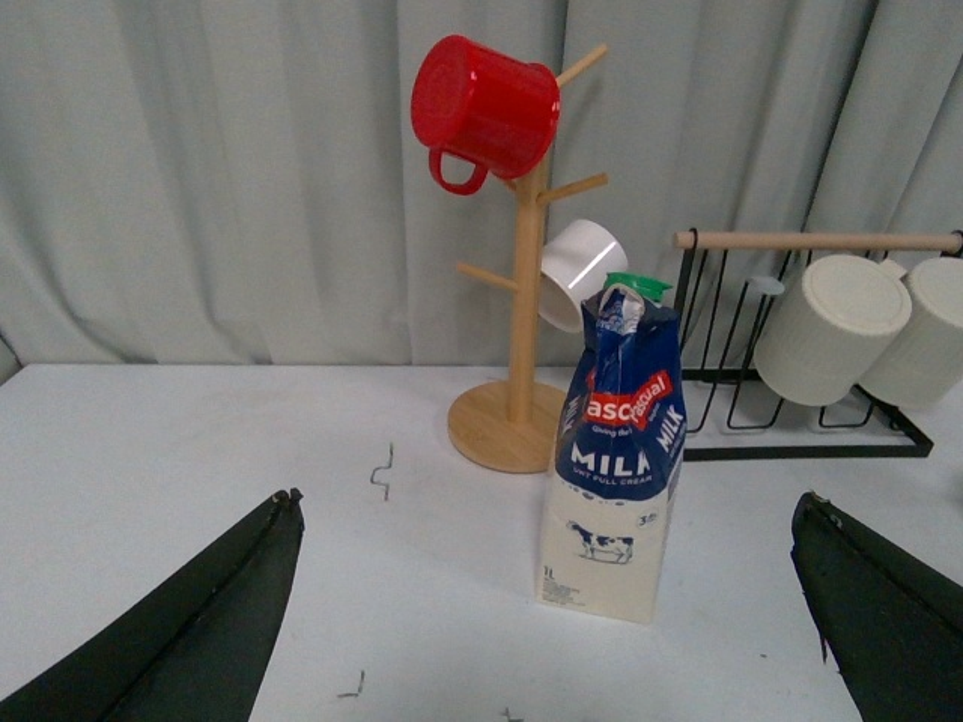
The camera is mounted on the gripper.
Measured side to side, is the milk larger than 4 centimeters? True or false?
true
